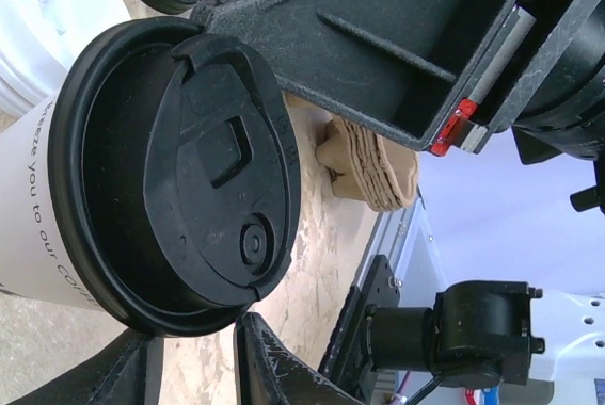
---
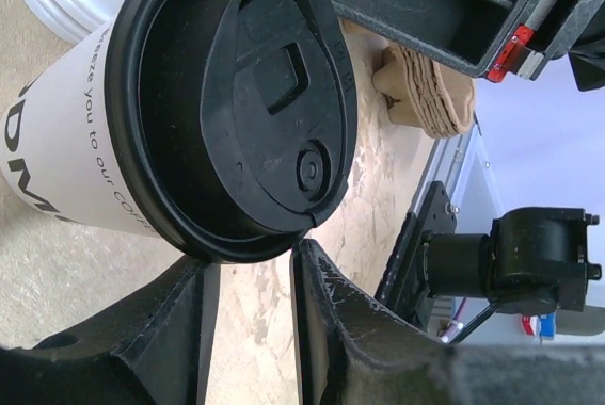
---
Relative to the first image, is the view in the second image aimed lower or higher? lower
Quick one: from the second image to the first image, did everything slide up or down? down
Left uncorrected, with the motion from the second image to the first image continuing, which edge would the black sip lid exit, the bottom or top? bottom
